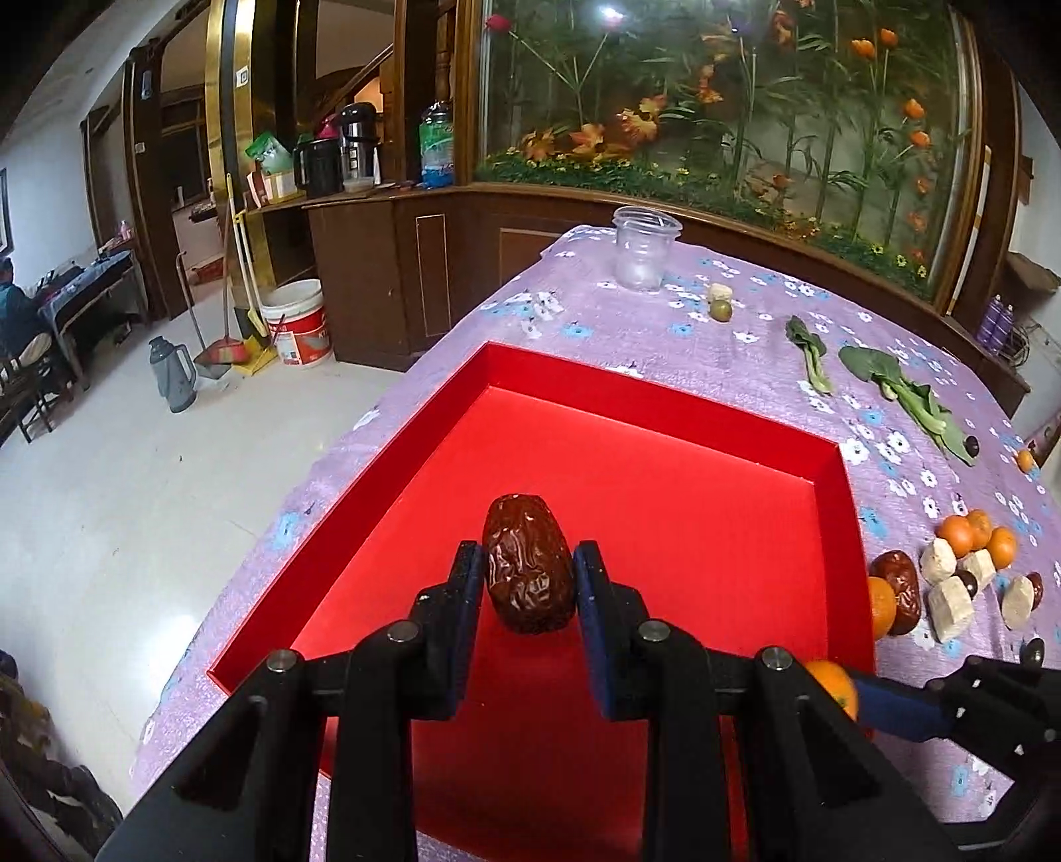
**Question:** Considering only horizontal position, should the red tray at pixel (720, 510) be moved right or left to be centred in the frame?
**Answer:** left

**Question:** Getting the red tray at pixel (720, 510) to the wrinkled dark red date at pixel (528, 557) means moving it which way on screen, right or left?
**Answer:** left

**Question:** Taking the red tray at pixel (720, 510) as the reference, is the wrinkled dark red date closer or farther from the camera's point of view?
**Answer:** closer

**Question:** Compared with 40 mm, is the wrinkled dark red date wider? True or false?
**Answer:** false

